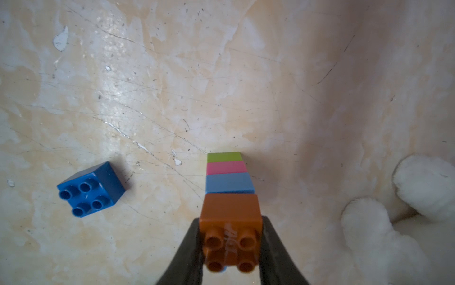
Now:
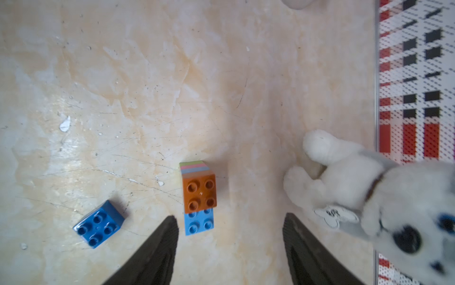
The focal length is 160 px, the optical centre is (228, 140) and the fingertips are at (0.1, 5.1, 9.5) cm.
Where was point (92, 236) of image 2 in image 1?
[79, 204]
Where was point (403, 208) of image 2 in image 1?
out of view
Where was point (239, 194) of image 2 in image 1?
[276, 207]
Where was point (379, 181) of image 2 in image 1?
out of view
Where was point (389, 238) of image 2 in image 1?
out of view
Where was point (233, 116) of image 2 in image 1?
[307, 96]
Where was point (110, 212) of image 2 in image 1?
[106, 178]
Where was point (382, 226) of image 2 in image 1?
out of view
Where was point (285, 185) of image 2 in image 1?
[345, 219]
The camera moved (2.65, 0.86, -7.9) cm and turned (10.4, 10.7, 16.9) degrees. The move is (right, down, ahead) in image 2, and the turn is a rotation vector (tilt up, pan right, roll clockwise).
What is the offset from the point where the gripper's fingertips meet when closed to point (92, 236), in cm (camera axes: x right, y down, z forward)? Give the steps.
In image 1: (79, 204)
Lens distortion: small
Corrected for the turn = (79, 204) rotated by (-10.4, -10.7, -16.9) degrees = (24, 327)
Disparity in y = 327 - 236 = 91 px
Pixels from centre = 327 - 140 = 187 px
Depth = (focal length * move down - pixels from centre * move ahead) / disparity = (160 * 0.86 - 187 * (-7.9)) / 91 = (137.6 - (-1477.3)) / 91 = 1614.9 / 91 = 17.7 cm
Right of the camera: about -15.0 cm
Down from the camera: about 9.9 cm
From the fingertips = (right, down, depth) - fingertips = (-15.0, 9.9, 17.7) - (0.1, 5.1, 9.5) = (-15.1, 4.8, 8.2) cm
Would closing now pinch that exact spot? no
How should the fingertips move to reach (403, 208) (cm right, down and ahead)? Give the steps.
In image 1: out of view, so can't triangulate
Estimated depth: about 14.6 cm
Right of the camera: about 16.1 cm
Down from the camera: about 5.8 cm
From the fingertips = (right, down, depth) - fingertips = (16.1, 5.8, 14.6) - (0.1, 5.1, 9.5) = (16.0, 0.7, 5.1) cm
Would closing now pinch that exact spot? no
